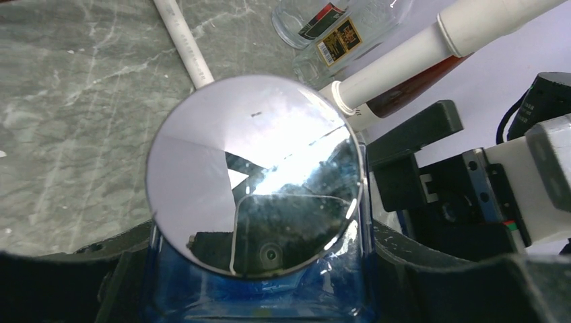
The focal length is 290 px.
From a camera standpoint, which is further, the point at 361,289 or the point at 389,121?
the point at 389,121

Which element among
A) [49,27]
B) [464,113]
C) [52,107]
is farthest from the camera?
[464,113]

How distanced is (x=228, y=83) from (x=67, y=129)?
0.833 feet

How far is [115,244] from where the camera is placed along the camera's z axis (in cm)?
7.8

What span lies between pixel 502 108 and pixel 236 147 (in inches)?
24.04

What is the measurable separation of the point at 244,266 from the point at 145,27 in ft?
1.244

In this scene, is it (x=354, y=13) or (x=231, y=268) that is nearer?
(x=231, y=268)

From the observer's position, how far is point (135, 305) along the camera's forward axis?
69 mm

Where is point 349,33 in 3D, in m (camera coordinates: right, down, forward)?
(0.101, -0.202, 0.451)

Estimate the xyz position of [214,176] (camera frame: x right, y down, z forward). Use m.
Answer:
(-0.018, 0.003, 0.076)

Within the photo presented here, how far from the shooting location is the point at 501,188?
0.556 ft

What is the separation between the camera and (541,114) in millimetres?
199

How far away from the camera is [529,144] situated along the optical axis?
0.139 metres

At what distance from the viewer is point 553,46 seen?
471mm

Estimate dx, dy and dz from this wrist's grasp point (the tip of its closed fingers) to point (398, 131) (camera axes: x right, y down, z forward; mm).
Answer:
(82, -39, 46)

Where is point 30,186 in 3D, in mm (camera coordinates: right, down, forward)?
(-202, 19, 229)

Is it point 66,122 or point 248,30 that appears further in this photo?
point 248,30

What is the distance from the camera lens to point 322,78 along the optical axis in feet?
1.746

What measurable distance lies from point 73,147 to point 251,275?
0.868 feet

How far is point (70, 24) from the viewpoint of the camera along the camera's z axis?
0.968 ft

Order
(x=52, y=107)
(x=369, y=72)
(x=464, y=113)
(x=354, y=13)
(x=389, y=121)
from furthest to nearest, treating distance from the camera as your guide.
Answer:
(x=389, y=121) > (x=464, y=113) > (x=354, y=13) > (x=52, y=107) > (x=369, y=72)

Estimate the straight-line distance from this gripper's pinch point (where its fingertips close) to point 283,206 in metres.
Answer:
0.074

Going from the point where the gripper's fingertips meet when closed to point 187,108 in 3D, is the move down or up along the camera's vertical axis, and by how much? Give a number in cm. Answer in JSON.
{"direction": "up", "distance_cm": 3.2}

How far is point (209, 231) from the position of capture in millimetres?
73

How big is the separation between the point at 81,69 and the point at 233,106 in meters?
0.290

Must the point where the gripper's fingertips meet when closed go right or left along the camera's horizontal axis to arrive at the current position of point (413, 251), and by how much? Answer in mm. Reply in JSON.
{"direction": "right", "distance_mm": 40}

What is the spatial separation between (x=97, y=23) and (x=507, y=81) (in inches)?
25.03
